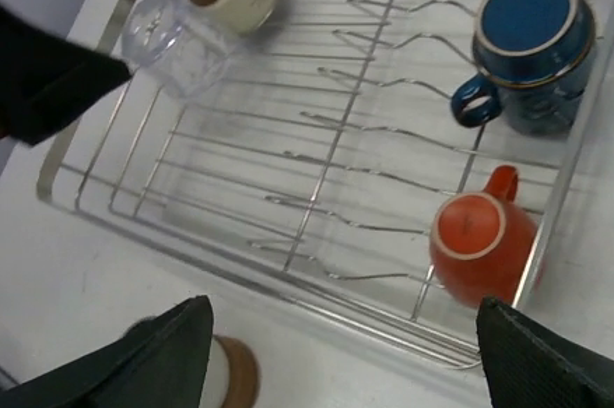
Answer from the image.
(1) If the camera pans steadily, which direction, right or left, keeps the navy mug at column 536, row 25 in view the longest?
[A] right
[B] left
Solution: A
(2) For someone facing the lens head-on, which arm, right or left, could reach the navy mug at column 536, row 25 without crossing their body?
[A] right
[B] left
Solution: B
